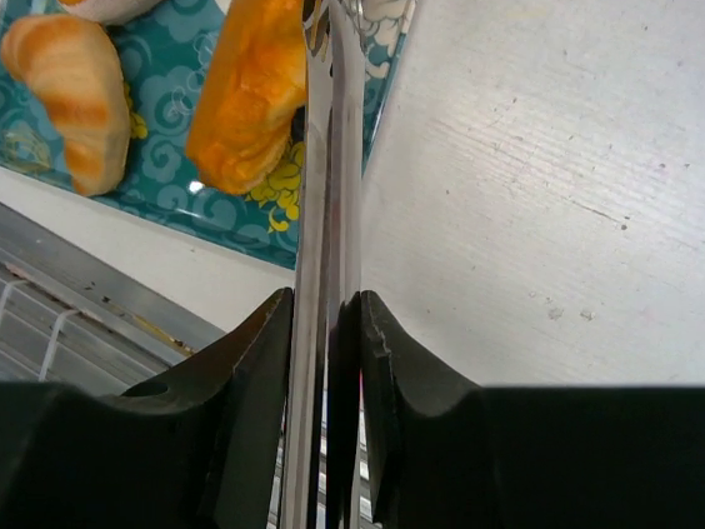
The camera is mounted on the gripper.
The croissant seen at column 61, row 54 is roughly 1.8 inches across.
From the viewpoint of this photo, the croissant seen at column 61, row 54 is 10.2 inches away.
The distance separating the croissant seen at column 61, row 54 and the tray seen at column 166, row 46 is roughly 2.4 inches.
